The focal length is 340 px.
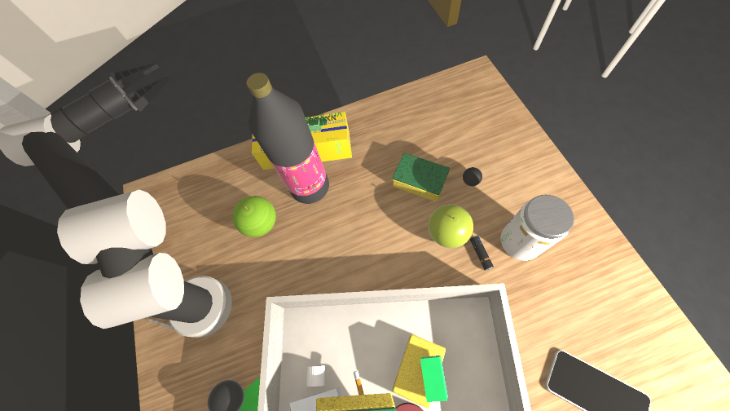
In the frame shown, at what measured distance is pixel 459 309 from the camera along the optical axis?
2.000 feet

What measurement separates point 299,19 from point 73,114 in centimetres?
177.6

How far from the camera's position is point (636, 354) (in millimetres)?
561

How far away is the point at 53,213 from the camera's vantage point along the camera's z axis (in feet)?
5.55

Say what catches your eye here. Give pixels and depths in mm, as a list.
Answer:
- block (433,378): 508 mm
- sponge (420,177): 685 mm
- ball (472,176): 680 mm
- bottle (286,140): 520 mm

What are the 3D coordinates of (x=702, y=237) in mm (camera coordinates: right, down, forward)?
(1397, 133, 1388)

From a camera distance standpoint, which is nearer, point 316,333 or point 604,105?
point 316,333

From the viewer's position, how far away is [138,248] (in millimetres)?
458

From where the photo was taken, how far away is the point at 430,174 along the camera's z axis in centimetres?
68.6

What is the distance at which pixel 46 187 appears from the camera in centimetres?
175.8

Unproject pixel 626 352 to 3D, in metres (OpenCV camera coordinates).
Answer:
(0.440, 0.247, 0.563)

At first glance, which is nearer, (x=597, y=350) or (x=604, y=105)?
(x=597, y=350)

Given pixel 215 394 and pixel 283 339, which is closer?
pixel 215 394

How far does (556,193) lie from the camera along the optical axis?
0.69 metres

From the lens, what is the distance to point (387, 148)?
76.6 centimetres

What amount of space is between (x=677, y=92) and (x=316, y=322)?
6.963ft

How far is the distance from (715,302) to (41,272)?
214.8 centimetres

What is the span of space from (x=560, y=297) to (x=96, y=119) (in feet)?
3.21
